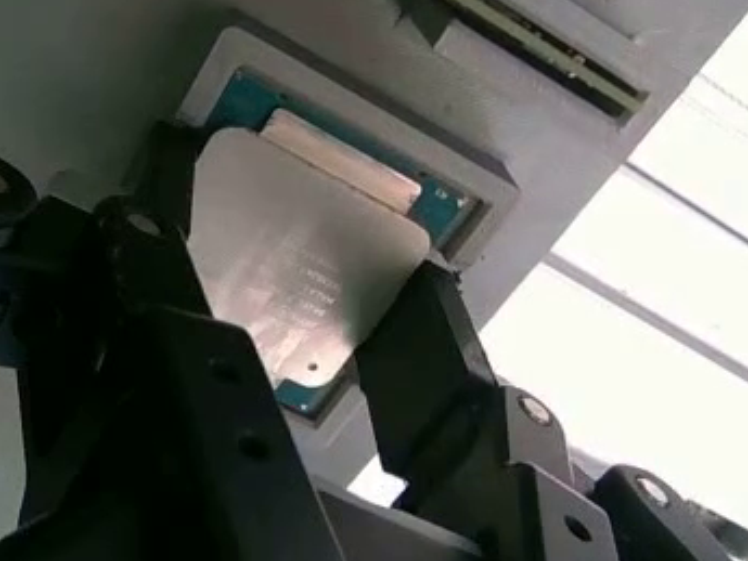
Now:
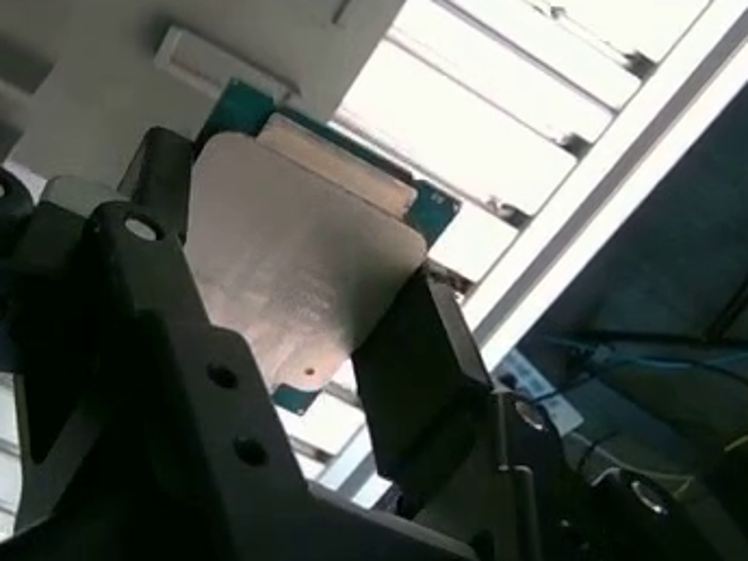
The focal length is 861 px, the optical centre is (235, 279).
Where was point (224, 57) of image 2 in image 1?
hidden
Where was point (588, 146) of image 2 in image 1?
out of view
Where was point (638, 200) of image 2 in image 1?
out of view
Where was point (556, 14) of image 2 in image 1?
out of view
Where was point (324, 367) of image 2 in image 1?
moved
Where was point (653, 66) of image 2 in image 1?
out of view
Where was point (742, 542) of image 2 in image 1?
out of view
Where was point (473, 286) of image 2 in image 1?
out of view
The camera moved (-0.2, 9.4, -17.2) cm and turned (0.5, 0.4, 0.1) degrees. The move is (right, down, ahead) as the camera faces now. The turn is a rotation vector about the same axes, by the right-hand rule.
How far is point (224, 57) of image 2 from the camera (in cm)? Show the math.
Same point in image 1: hidden, so can't triangulate
Estimated depth ≈ 33.0 cm
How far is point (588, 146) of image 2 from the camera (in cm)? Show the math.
Same point in image 1: out of view, so can't triangulate
Estimated depth ≈ 36.5 cm
